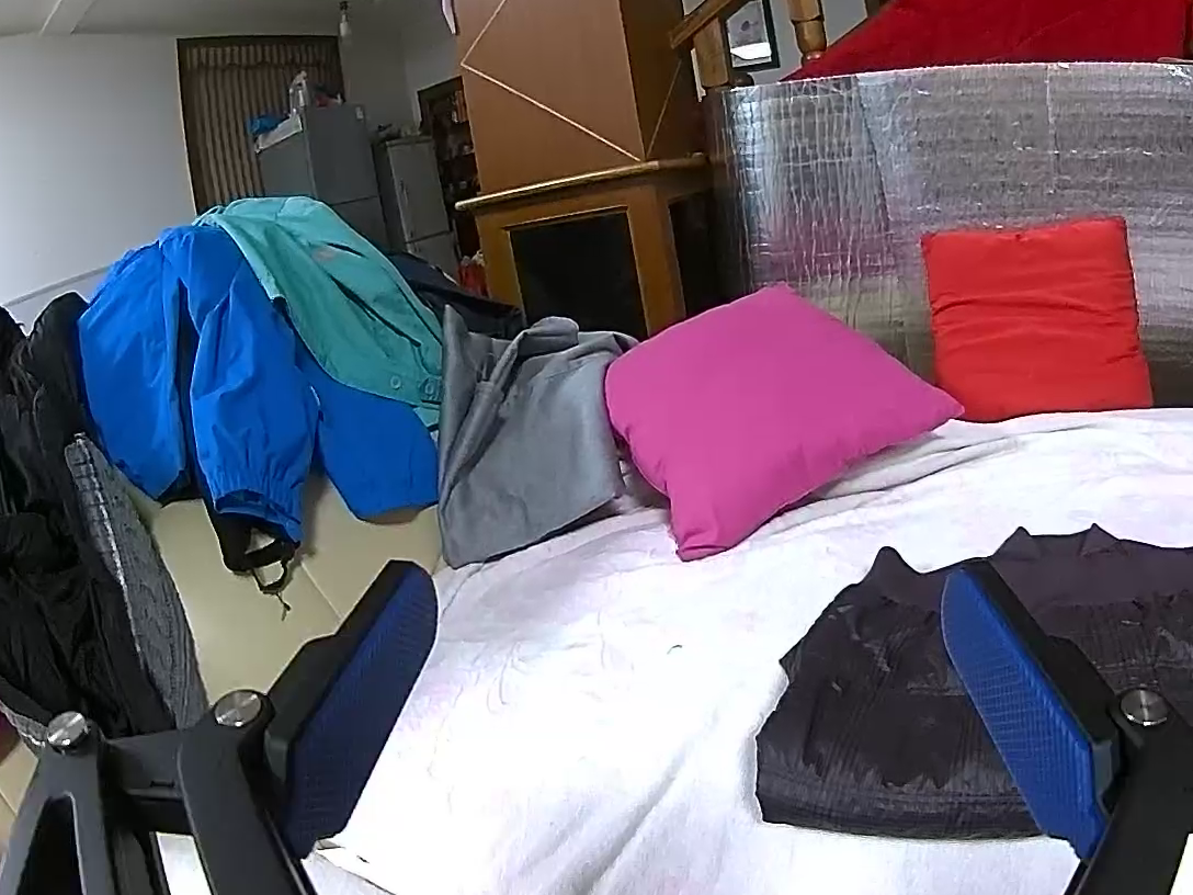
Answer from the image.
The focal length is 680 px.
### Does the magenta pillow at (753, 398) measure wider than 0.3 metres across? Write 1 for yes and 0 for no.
1

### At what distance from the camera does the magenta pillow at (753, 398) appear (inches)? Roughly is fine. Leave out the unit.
33

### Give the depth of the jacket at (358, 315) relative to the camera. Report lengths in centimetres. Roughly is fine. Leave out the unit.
85

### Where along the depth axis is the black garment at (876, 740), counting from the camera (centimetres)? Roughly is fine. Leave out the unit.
40

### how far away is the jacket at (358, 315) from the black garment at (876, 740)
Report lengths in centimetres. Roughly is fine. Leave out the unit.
81

